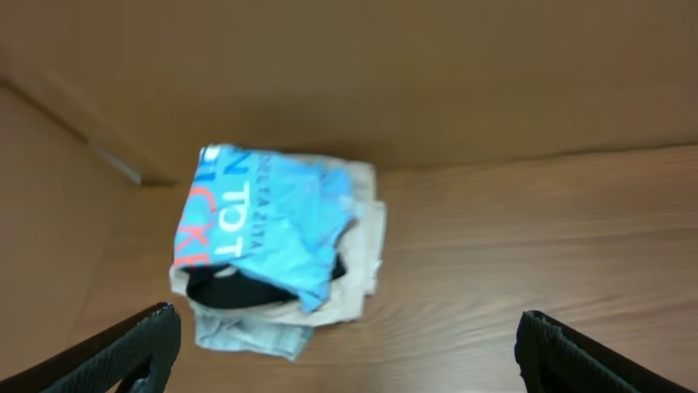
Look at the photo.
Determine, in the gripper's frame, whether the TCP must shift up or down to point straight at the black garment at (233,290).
Down.

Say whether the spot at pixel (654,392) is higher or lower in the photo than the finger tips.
Lower.

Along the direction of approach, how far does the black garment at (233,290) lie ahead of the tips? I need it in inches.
Around 10.8 in.

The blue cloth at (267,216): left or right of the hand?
Left.

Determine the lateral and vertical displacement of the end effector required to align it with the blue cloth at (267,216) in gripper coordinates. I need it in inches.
Left by 4.2 in and down by 6.0 in.

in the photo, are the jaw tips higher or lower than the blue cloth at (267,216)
Lower.

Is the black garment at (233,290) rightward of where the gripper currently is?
No.

